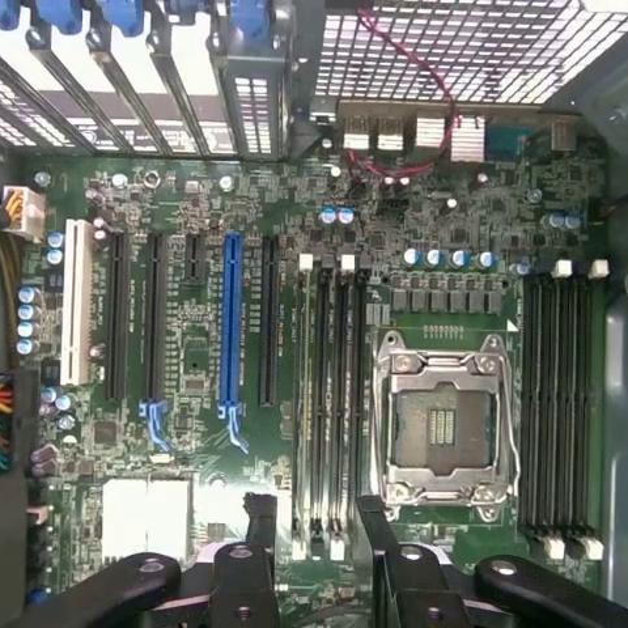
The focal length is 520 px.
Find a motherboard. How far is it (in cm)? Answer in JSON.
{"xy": [313, 332], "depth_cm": 28.0}
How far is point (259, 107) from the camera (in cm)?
21.4
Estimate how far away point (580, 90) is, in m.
0.230
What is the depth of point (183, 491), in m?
0.271
